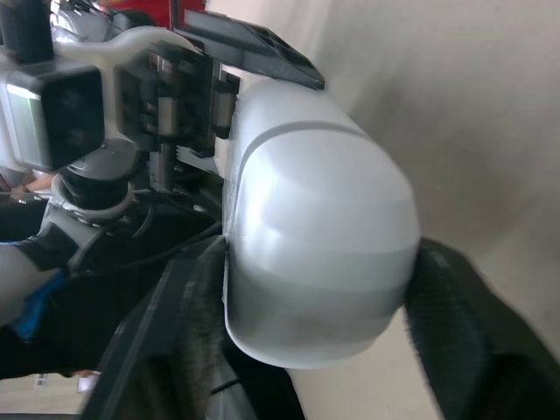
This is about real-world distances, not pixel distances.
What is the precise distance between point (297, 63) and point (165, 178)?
89 mm

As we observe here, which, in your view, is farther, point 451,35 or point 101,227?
point 101,227

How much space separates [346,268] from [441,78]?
0.107 m

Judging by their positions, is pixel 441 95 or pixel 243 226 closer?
pixel 243 226

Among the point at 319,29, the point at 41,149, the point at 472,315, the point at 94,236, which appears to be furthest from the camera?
the point at 94,236

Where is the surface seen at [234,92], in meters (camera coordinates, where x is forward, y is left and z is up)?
(0.181, 0.025, 0.063)

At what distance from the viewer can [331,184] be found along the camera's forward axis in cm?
7.4

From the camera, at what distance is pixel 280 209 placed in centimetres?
7.4

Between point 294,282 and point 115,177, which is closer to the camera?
point 294,282

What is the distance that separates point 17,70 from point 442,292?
0.151 meters

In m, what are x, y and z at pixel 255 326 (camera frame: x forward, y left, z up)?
(0.082, 0.006, -0.028)

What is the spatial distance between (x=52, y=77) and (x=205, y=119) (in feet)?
0.233

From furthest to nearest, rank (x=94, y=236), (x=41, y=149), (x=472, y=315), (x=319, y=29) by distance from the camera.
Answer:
(x=94, y=236)
(x=319, y=29)
(x=41, y=149)
(x=472, y=315)

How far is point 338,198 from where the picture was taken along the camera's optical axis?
0.073m

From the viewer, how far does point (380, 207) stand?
75mm

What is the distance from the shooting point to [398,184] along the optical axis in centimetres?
8.1

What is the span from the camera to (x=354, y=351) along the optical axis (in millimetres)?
86

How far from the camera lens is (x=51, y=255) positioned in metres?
0.292

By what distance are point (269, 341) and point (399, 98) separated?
127 millimetres

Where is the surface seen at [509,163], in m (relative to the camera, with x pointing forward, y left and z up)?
(0.111, -0.075, 0.016)

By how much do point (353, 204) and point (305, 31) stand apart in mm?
218

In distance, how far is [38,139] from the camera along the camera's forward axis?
0.408 feet

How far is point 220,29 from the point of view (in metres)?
0.140
